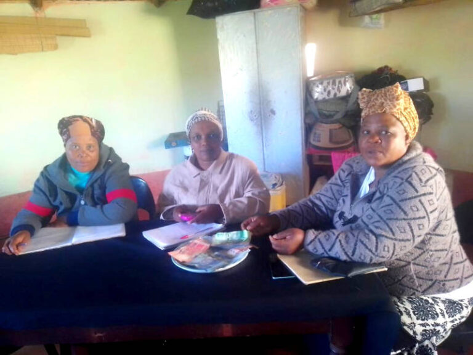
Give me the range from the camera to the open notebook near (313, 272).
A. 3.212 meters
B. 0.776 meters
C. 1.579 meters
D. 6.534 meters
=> C
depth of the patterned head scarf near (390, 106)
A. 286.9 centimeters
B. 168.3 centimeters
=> B
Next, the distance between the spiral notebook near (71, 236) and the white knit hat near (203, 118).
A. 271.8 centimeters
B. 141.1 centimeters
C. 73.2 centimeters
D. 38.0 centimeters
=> C
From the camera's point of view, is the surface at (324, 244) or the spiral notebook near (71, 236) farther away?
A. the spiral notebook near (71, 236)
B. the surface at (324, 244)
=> A
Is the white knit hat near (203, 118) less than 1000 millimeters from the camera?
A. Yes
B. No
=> B
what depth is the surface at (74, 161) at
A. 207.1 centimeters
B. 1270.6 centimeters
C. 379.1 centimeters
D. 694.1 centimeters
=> A
